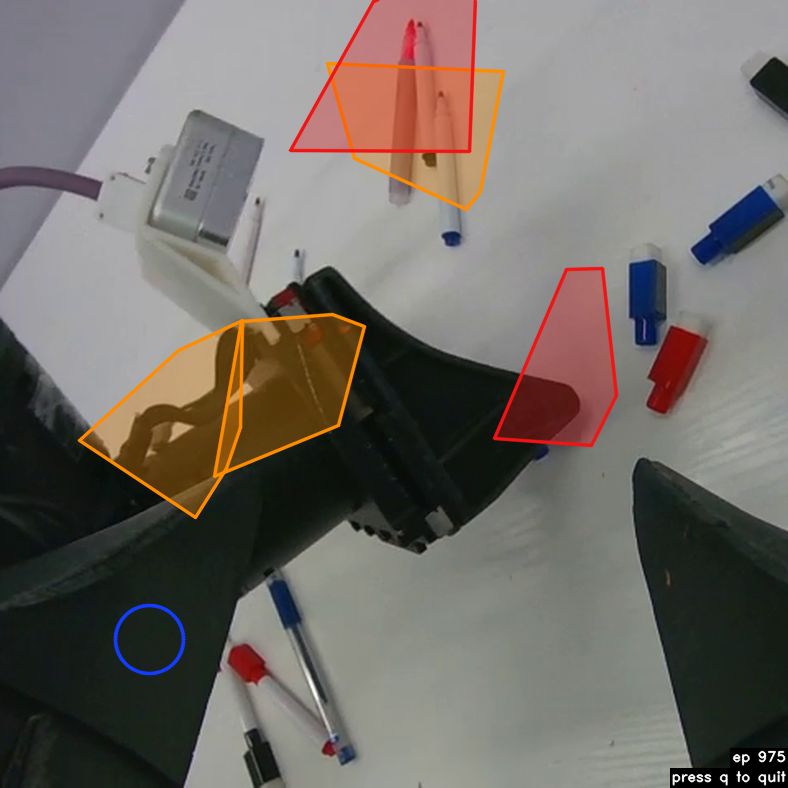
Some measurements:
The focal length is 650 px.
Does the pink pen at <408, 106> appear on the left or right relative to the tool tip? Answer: left
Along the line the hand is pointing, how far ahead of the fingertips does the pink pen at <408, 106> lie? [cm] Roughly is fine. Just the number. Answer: 28
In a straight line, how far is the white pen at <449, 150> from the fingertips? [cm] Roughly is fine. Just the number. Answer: 25
